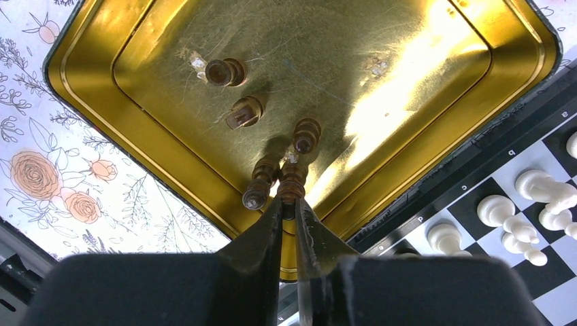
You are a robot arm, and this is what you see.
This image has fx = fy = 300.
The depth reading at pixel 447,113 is 171 millimetres.
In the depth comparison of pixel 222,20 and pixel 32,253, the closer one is pixel 222,20.
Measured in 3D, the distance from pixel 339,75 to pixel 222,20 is 75 millimetres.
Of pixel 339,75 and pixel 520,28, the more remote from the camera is pixel 339,75.
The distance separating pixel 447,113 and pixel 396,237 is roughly 83 millimetres.
